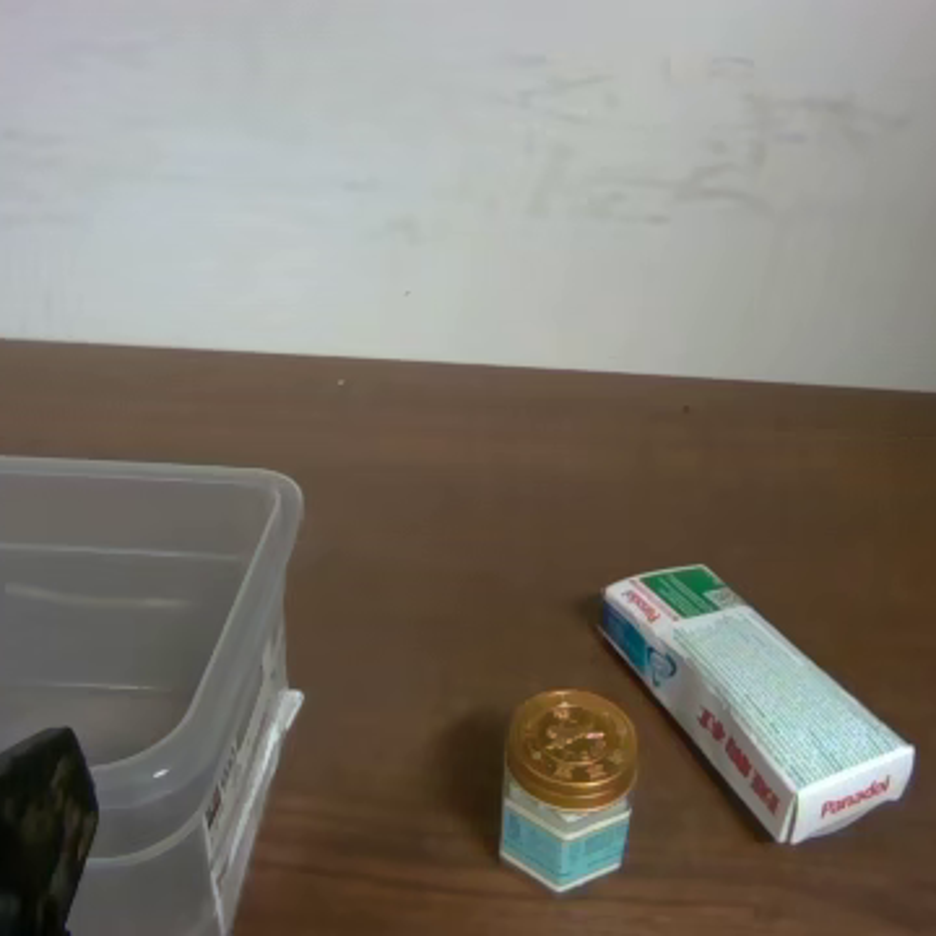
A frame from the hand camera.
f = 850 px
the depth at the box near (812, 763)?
27.3 cm.
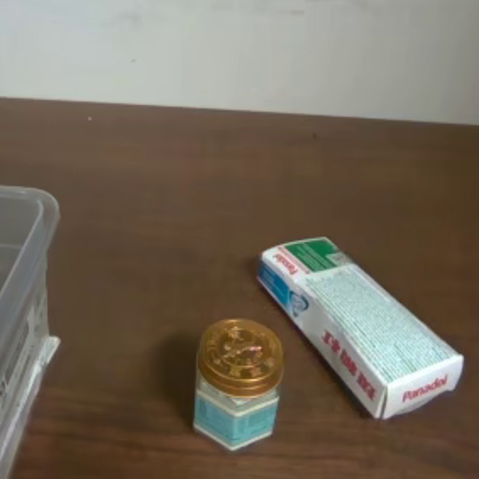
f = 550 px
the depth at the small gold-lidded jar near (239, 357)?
24.9 cm.
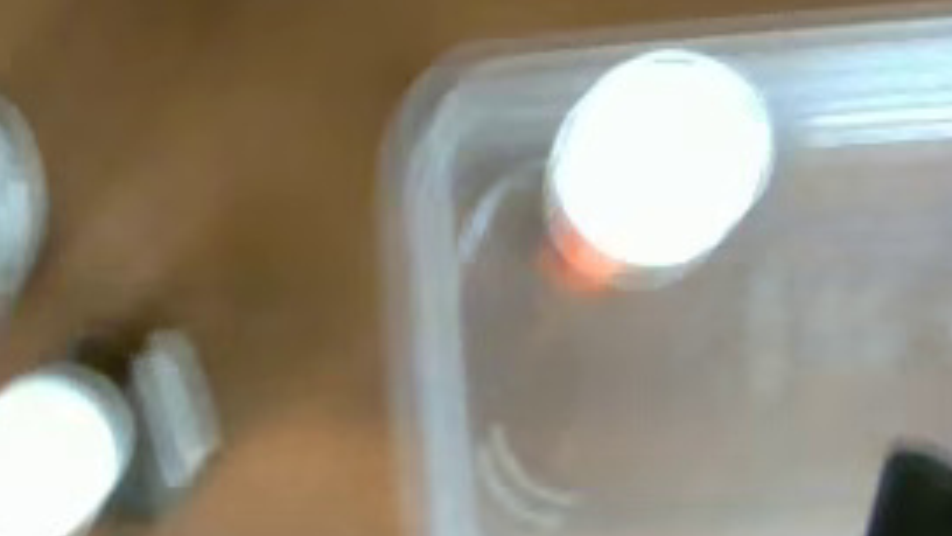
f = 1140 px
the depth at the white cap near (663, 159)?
20.6 cm.
